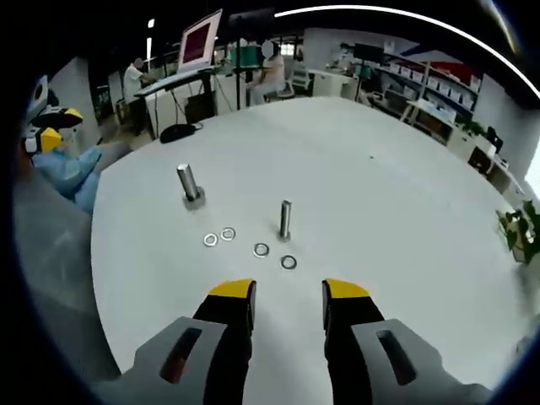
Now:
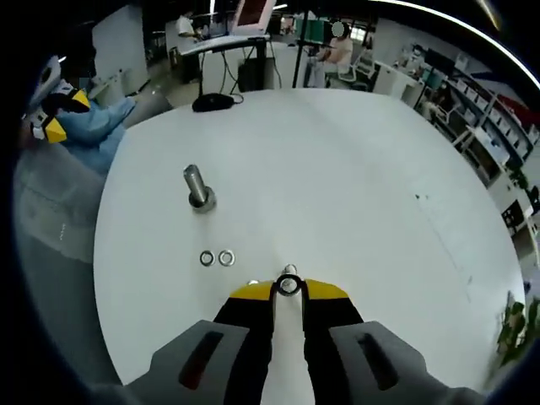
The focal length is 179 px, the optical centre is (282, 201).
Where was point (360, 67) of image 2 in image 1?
[296, 80]
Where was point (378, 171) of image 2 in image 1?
[331, 148]
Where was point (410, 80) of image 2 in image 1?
[345, 78]
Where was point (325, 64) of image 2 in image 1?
[262, 86]
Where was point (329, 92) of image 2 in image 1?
[273, 105]
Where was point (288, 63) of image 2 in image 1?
[231, 92]
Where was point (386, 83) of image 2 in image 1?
[324, 88]
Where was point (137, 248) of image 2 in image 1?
[139, 256]
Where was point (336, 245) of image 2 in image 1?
[316, 201]
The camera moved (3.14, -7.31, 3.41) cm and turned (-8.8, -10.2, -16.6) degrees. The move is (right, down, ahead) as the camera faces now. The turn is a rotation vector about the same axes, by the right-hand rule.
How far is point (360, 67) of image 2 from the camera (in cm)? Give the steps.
Match in image 1: (296, 80)
Lens distortion: too large to triangulate
Depth ≈ 241.0 cm
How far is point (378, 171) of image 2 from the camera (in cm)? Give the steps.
Match in image 1: (331, 148)
Lens distortion: too large to triangulate
Depth ≈ 30.3 cm
